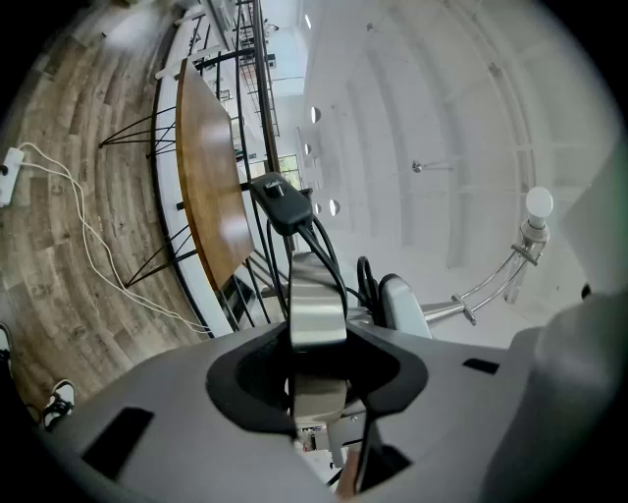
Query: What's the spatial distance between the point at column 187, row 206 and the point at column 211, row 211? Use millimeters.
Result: About 136 mm apart.
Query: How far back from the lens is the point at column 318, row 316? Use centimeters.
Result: That's 9.2 cm.
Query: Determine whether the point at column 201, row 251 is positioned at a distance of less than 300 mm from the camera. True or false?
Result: False.
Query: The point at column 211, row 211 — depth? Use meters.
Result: 0.510 m or so.
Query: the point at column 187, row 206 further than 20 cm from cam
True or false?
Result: True.
